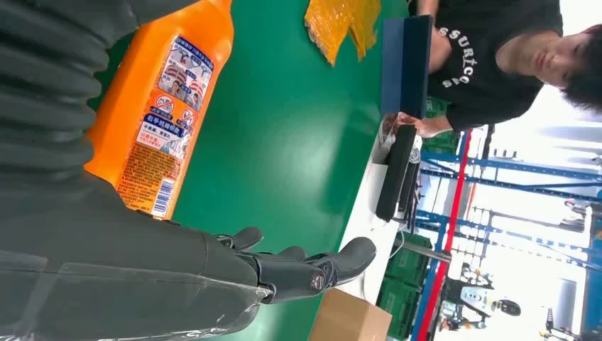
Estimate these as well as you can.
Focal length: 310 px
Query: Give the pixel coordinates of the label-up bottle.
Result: (166, 107)
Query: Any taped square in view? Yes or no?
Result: no
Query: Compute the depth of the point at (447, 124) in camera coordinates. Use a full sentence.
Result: The scene depth at the point at (447, 124) is 1.193 m.
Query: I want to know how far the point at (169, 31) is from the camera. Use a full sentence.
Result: In this image, the depth of the point at (169, 31) is roughly 0.260 m.
